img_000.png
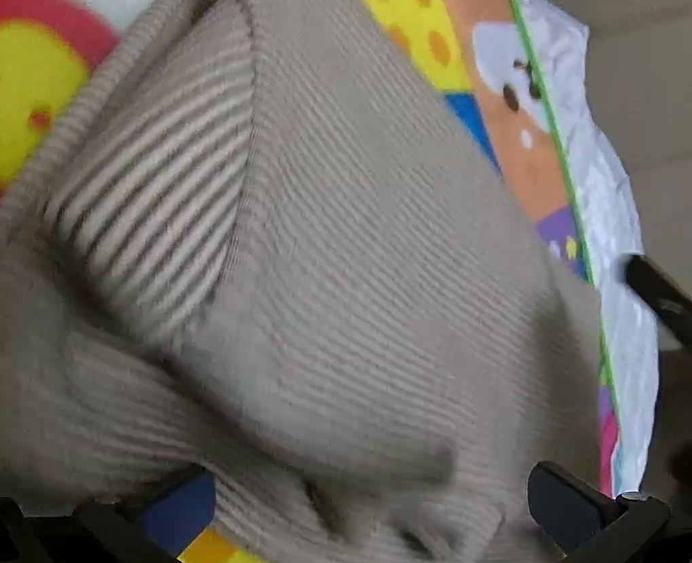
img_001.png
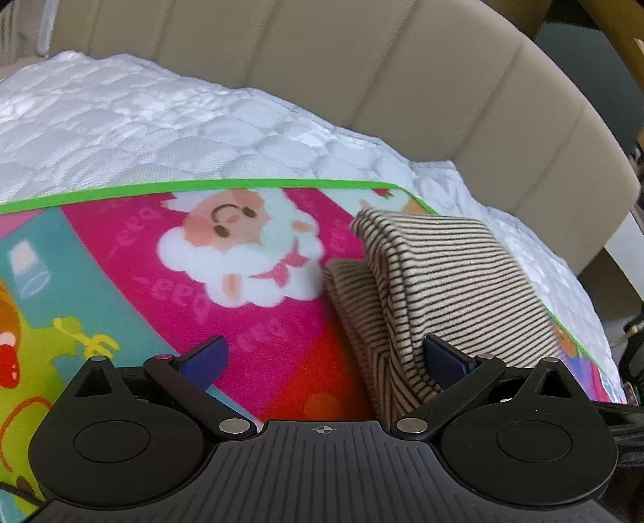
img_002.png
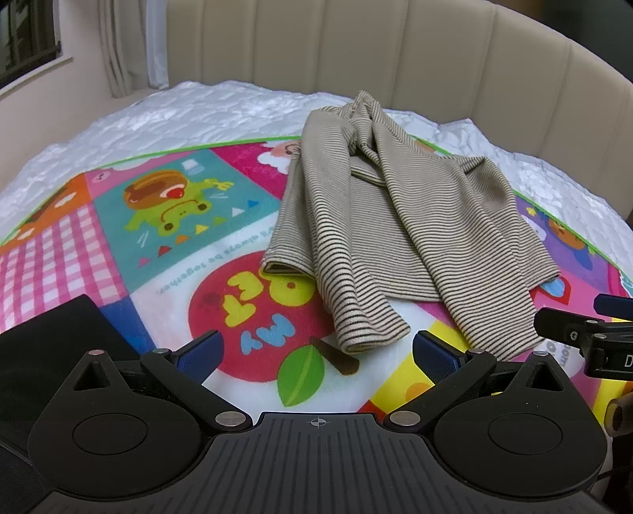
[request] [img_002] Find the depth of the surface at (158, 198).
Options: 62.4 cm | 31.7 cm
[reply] 31.7 cm
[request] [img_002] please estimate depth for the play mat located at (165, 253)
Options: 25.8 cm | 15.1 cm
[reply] 25.8 cm
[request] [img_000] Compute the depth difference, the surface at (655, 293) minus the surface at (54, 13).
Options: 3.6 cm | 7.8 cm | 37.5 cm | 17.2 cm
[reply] 7.8 cm
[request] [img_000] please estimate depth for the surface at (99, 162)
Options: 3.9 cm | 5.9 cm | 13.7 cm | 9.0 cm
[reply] 9.0 cm
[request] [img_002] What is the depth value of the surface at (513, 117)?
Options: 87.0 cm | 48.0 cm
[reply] 48.0 cm
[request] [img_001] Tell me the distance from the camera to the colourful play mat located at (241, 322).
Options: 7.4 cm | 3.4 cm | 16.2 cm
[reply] 16.2 cm
